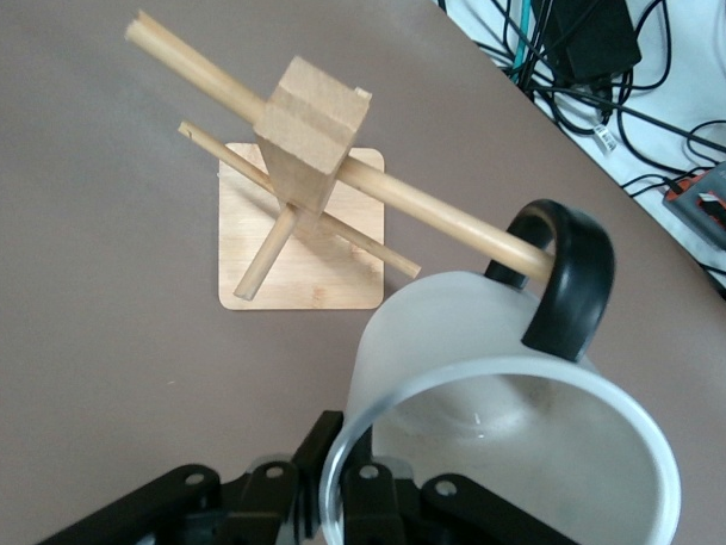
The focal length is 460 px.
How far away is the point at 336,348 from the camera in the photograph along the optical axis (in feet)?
1.531

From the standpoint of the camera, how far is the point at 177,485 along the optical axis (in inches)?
4.32

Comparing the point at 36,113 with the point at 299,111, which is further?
the point at 36,113

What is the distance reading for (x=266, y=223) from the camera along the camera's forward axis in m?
0.447

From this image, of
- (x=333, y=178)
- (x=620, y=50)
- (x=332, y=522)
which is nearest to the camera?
(x=332, y=522)

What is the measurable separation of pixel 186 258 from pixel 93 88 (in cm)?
17.8

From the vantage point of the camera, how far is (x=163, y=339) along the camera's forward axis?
17.49 inches

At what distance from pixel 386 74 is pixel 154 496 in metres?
0.451

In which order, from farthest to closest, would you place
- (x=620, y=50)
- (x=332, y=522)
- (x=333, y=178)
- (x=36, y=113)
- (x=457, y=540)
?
1. (x=620, y=50)
2. (x=36, y=113)
3. (x=333, y=178)
4. (x=332, y=522)
5. (x=457, y=540)

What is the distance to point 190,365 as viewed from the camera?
448mm

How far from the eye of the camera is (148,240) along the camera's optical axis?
442 mm

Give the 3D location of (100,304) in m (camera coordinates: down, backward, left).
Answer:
(0.030, -0.436, 0.248)

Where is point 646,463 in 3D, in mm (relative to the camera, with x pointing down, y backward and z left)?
(52, -124, -78)

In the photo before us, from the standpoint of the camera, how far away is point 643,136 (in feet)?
1.692

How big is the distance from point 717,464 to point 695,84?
443 mm

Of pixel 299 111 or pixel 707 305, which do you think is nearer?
pixel 299 111

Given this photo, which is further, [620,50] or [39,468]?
[620,50]

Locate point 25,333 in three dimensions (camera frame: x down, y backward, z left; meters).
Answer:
(0.056, -0.428, 0.312)

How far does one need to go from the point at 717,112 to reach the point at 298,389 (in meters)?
0.565

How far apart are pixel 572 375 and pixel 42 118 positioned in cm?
49.9

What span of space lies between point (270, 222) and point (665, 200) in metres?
0.441

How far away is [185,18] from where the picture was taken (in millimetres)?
445

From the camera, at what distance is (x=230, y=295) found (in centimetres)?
44.3
